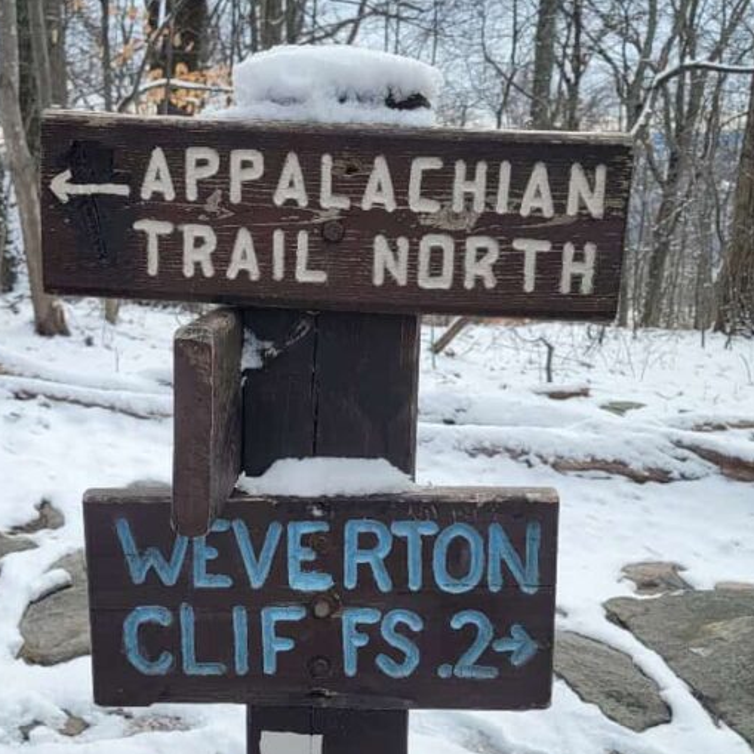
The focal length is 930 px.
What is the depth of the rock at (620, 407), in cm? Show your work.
Edges: (599, 406), (646, 406)
Physical size ≈ 33.9 cm
Size in the image = 646 - 599 = 47 px
Depth = focal length × physical size / size in the image = 930 × 33.9 / 47 = 670.8 cm
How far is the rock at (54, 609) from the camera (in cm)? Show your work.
Edges: (61, 558), (61, 663)
Physical size ≈ 37.5 cm
Size in the image = 663 - 558 = 105 px
Depth = focal length × physical size / size in the image = 930 × 37.5 / 105 = 332.1 cm
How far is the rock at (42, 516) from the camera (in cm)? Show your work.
Edges: (13, 533), (50, 500)
Physical size ≈ 22.9 cm
Size in the image = √((50 - 13)² + (533 - 500)²) = 50 px
Depth = focal length × physical size / size in the image = 930 × 22.9 / 50 = 425.9 cm
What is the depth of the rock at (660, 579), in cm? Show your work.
Edges: (622, 579), (682, 573)
Physical size ≈ 25.6 cm
Size in the image = √((682 - 622)² + (579 - 573)²) = 60 px
Depth = focal length × physical size / size in the image = 930 × 25.6 / 60 = 396.8 cm
